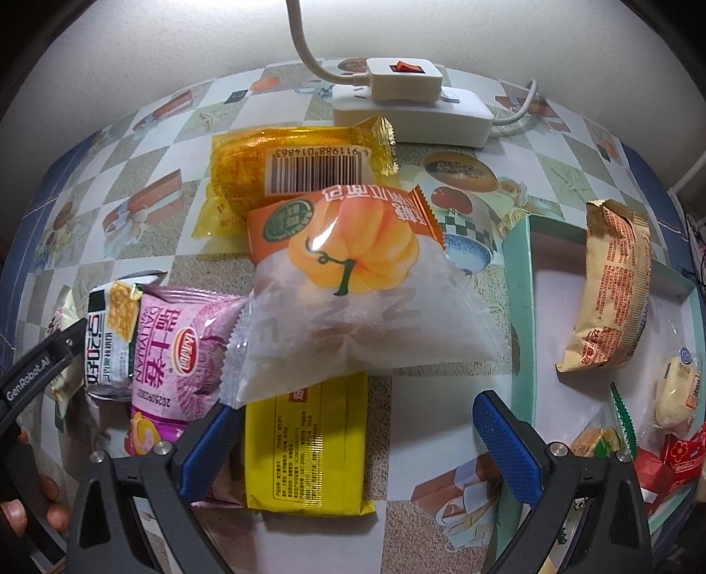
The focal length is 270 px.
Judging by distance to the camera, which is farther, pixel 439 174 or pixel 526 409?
pixel 439 174

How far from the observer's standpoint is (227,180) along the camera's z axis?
10.9 cm

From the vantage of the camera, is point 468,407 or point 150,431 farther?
point 468,407

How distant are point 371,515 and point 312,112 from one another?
0.269 meters

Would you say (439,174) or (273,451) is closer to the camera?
(273,451)

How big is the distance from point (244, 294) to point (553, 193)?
0.744 ft

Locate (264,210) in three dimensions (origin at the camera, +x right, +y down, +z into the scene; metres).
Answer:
(-0.039, -0.041, 0.102)

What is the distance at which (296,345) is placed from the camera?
0.249 feet

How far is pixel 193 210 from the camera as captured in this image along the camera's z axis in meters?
0.146

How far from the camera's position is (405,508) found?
102 millimetres

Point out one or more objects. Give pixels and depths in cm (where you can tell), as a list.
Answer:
- tan packet (613, 291)
- pink packet (176, 353): 8.6 cm
- barcode (300, 172): 11.0 cm
- teal tray (522, 309): 10.8 cm
- yellow packet (308, 446): 9.4 cm
- green-white packet (110, 335)

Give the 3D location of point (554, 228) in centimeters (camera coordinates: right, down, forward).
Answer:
(10.7, -4.5, 11.4)

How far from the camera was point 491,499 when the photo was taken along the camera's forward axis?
10.1 cm

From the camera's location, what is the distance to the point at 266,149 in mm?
105

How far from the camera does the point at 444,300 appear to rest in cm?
8.6

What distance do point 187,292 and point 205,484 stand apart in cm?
8.2

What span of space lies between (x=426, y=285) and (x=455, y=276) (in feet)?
0.050

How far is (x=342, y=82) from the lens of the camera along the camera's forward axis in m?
0.128
